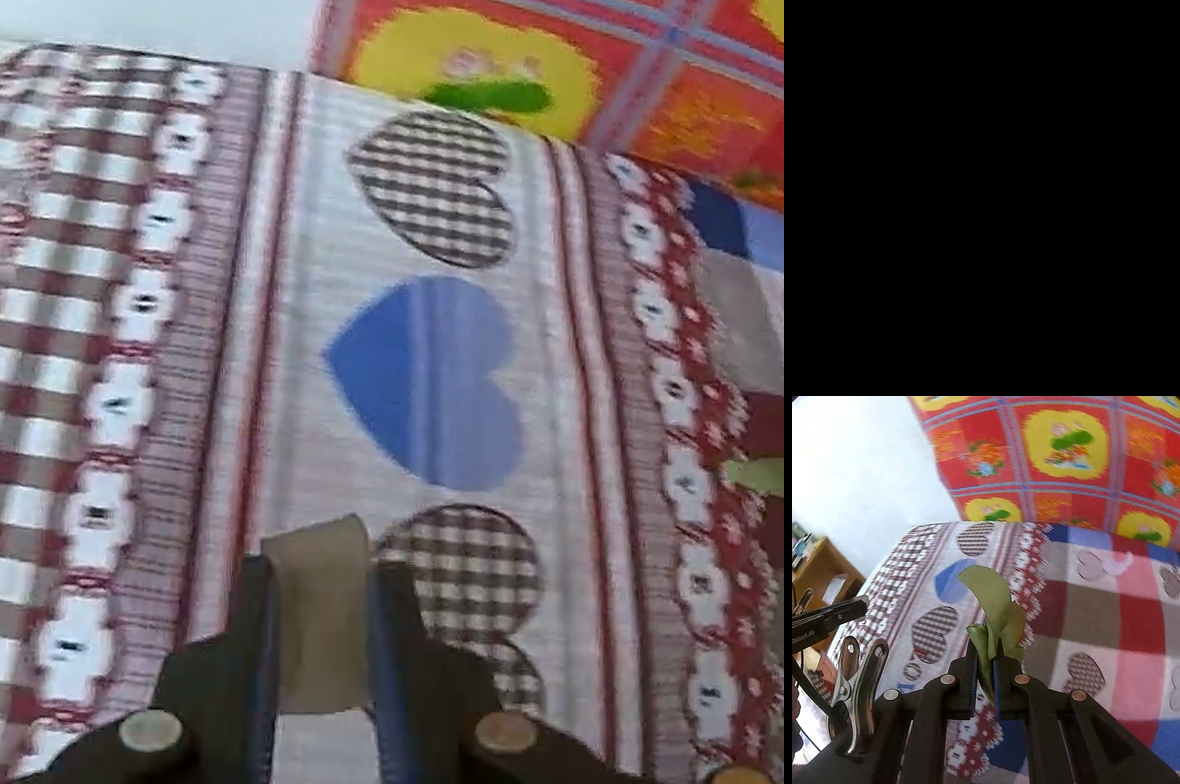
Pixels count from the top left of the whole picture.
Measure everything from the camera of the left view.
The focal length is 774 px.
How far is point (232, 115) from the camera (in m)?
0.307
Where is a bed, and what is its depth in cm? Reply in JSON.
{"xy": [94, 329], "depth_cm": 25.1}
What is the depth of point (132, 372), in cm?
24.5
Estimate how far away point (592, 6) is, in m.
0.283
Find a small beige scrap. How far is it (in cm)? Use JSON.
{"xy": [317, 593], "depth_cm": 12.7}
